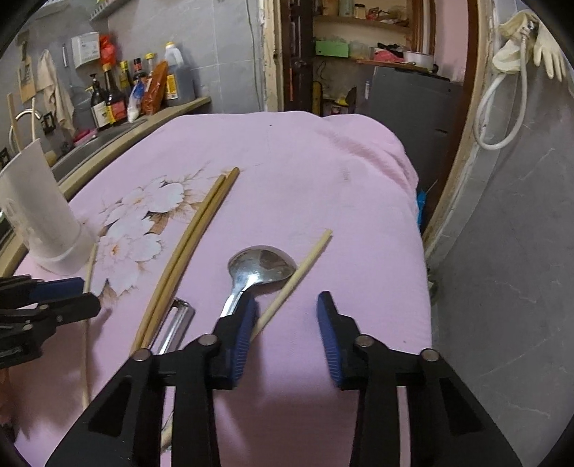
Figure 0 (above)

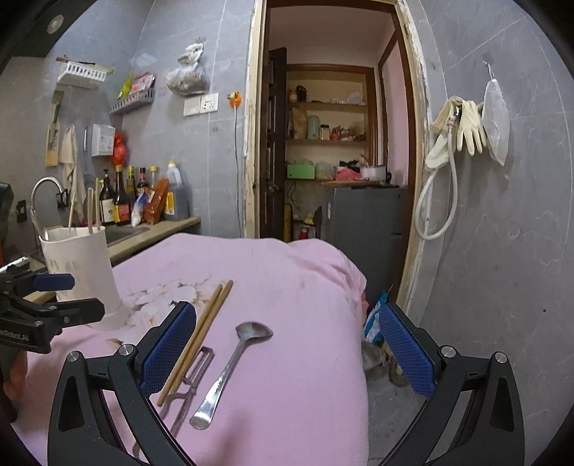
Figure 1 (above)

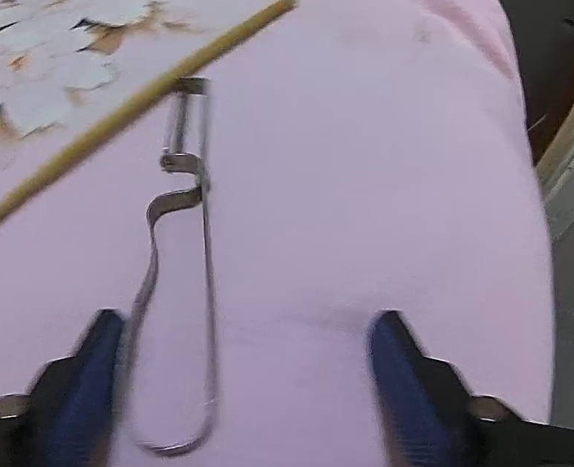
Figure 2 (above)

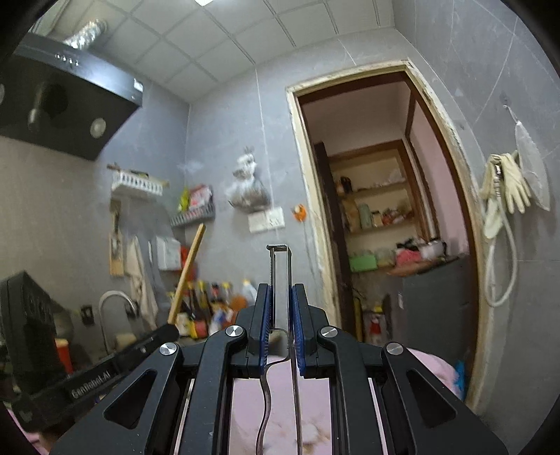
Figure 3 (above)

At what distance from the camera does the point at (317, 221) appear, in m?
0.89 m.
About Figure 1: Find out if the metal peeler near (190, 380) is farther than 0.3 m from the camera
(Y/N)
N.
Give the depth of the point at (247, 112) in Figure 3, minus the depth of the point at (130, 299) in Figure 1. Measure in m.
0.81 m.
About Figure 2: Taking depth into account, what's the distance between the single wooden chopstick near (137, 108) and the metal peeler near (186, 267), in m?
0.08 m.
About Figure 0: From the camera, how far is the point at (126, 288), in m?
0.14 m.
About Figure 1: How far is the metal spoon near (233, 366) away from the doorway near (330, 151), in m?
2.12 m.
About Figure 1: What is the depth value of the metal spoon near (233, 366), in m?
0.19 m.
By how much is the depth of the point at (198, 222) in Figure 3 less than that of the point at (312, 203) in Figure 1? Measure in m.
1.01 m.
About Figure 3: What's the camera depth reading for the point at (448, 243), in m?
1.32 m.
